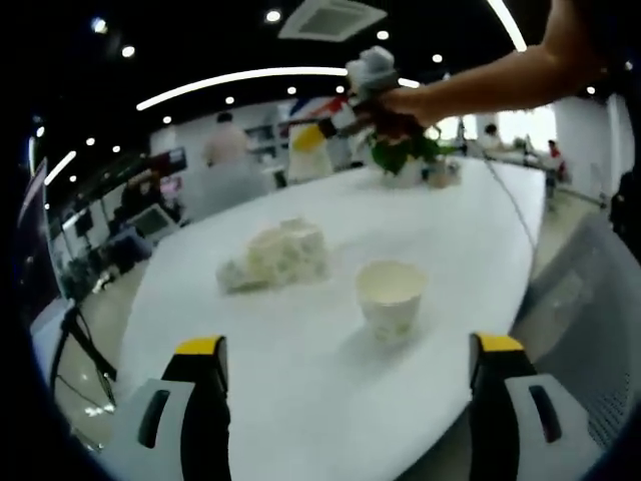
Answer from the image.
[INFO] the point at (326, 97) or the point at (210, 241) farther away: point at (326, 97)
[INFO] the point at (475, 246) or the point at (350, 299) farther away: point at (475, 246)
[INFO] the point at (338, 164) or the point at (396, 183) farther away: point at (338, 164)
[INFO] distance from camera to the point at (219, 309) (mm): 319
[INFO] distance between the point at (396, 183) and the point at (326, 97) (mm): 5671
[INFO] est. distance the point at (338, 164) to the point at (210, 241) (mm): 2599
